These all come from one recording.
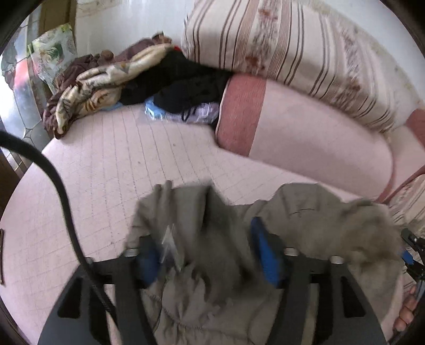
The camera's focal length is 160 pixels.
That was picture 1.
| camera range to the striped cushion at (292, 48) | 0.27 meters |
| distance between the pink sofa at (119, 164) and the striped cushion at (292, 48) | 0.51 meters |
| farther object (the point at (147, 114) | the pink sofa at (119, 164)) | the point at (147, 114) |
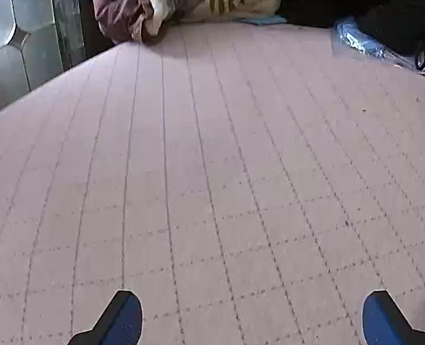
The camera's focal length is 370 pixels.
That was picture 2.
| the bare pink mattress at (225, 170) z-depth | 0.32 meters |
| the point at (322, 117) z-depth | 0.39 meters |
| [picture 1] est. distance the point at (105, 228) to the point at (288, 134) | 0.47 meters |
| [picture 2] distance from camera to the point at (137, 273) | 0.24 meters |
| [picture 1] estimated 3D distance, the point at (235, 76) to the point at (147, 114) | 0.29 meters |
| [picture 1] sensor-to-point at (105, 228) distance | 0.24 meters |
